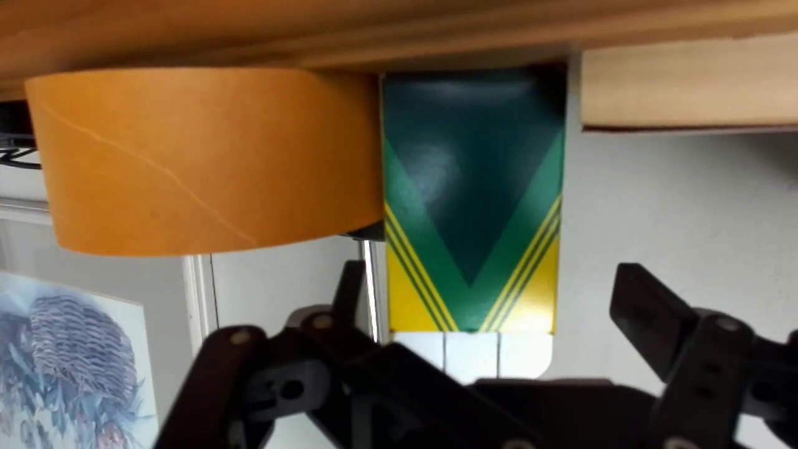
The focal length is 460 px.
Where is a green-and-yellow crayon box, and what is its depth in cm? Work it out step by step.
Pixel: (471, 206)
Endpoints: (384, 199), (560, 199)
Size in the image = 560 - 384 = 176 px
Real size ≈ 5.5 cm
Distance from the camera = focal length × real size / size in the image = 460 × 5.5 / 176 = 14.4 cm
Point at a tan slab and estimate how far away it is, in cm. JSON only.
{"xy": [691, 87], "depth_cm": 10.2}
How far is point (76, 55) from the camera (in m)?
0.148
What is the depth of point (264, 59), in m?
0.125
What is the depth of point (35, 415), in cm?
81.2
